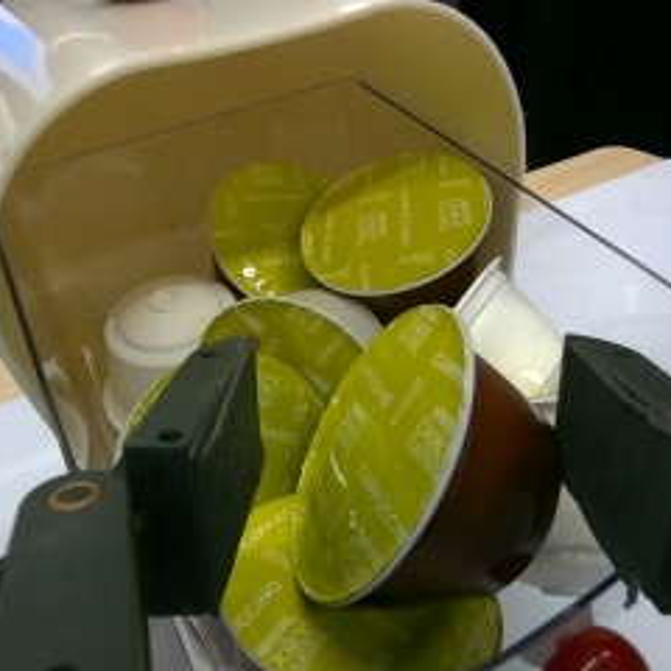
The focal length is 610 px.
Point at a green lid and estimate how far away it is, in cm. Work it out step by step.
Position in the image: (384, 454)
Edge pixels: (314, 593), (451, 318)
Size in pixels = sqrt((451 - 314)^2 + (593 - 318)^2) = 307 px
Real size: about 4.4 cm
Depth = focal length * real size / size in pixels = 610 * 4.4 / 307 = 8.7 cm
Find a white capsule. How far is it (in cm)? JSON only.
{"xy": [160, 328], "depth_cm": 16.2}
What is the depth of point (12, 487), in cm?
31.2
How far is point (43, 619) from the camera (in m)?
0.05
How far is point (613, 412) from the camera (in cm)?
7.9
